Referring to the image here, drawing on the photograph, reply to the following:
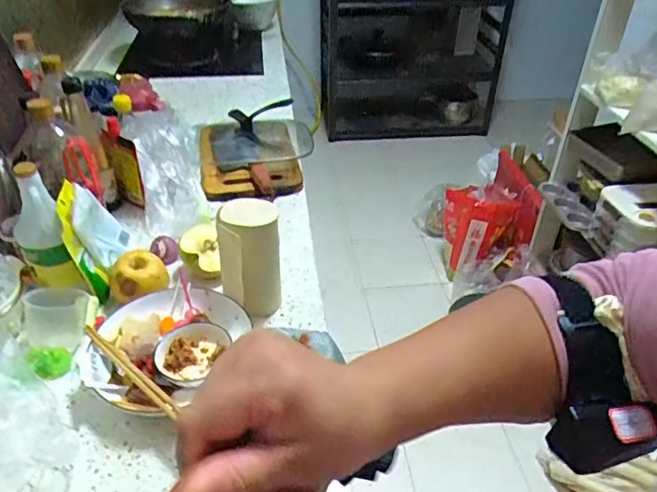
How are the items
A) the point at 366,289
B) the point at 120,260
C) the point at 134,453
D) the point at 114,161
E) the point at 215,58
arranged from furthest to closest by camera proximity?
the point at 366,289 → the point at 215,58 → the point at 114,161 → the point at 120,260 → the point at 134,453

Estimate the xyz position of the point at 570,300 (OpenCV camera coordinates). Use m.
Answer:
(0.142, 0.032, 0.315)

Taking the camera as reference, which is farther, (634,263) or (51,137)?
(51,137)

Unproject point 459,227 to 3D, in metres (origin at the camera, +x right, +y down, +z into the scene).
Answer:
(0.462, -0.067, 1.881)

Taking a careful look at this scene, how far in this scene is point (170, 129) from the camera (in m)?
1.009

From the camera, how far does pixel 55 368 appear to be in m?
0.721

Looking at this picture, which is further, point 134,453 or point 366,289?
point 366,289

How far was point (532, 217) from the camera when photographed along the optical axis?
1861mm

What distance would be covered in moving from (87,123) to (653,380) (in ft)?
3.056

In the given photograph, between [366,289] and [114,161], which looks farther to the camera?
[366,289]

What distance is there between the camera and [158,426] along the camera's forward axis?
0.645 m

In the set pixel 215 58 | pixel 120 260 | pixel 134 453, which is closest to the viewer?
pixel 134 453

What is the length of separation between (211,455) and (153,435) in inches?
18.54

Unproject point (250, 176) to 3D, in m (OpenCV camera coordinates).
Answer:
(-0.153, -0.135, 1.044)

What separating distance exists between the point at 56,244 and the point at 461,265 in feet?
4.874

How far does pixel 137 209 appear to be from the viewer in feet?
3.221

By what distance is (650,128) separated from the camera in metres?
1.288

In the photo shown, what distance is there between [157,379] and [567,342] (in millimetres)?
521

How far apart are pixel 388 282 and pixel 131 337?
1.285 metres

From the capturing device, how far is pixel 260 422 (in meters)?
0.220

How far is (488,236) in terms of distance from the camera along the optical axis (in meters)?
1.865

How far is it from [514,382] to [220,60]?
1.617 meters

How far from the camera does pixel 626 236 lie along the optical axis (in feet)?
4.256
